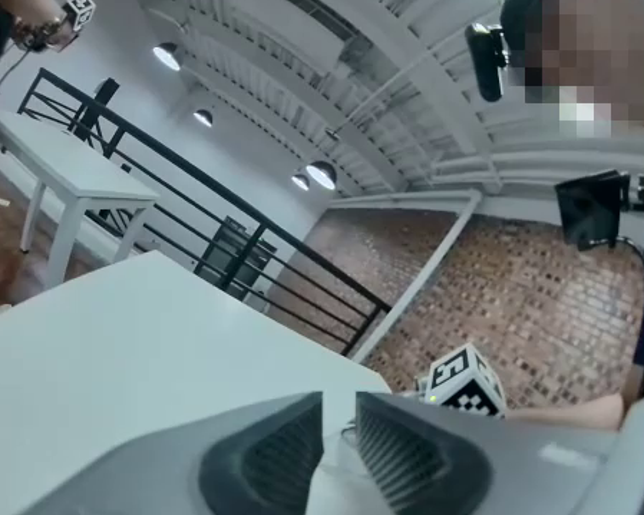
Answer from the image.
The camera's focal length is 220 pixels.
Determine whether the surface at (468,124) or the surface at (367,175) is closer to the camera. The surface at (468,124).
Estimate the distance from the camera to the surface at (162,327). 0.28 m.
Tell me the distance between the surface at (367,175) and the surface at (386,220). 1.32 m.
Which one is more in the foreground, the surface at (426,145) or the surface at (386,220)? The surface at (426,145).
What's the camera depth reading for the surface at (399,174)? 3.35 m.
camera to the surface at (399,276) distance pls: 2.39 m.
